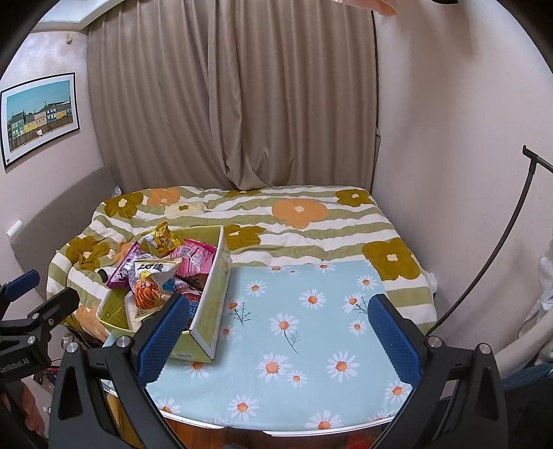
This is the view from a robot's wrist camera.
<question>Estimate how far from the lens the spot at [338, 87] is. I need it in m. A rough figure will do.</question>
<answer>Roughly 1.02 meters</answer>
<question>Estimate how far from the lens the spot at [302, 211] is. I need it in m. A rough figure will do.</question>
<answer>Roughly 1.04 meters</answer>
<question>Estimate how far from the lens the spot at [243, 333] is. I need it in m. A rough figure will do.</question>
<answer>Roughly 0.39 meters</answer>
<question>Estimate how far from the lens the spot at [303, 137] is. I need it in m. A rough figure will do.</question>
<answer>Roughly 1.27 meters</answer>
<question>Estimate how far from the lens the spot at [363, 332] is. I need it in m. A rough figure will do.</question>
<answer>Roughly 0.36 meters</answer>
